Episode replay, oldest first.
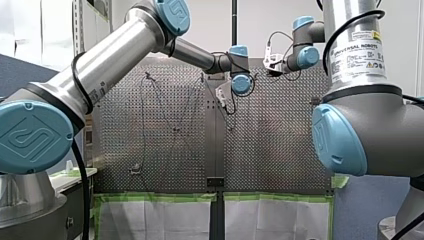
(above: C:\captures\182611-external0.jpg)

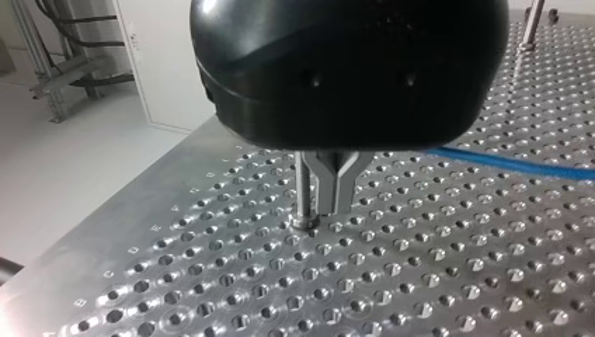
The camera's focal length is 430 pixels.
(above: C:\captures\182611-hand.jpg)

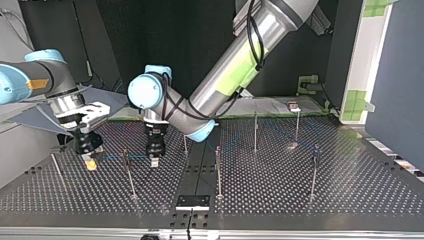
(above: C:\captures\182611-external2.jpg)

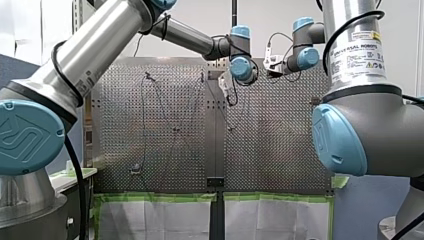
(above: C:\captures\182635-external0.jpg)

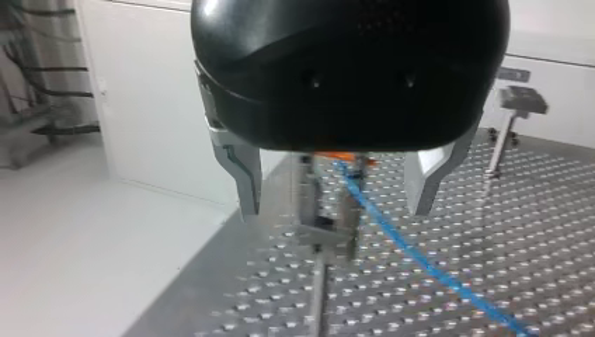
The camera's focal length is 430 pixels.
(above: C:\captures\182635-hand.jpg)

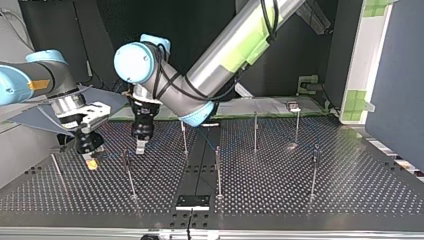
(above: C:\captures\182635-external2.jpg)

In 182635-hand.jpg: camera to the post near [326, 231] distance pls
approx. 0.21 m
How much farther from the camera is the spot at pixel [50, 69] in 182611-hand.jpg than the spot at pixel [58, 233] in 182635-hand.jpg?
0.29 m
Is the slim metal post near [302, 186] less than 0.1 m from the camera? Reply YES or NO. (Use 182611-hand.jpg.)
NO
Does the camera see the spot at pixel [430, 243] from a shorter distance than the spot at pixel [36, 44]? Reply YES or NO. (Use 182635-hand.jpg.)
YES
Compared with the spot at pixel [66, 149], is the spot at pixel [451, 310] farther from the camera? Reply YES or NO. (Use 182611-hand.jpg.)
NO
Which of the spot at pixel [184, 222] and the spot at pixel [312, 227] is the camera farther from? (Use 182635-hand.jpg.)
the spot at pixel [184, 222]
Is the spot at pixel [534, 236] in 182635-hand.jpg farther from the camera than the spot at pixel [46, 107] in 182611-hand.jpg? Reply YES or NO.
NO
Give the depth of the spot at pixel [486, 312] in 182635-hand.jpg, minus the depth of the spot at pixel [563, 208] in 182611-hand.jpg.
0.07 m
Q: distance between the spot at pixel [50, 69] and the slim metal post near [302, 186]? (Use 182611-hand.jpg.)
approx. 1.90 m
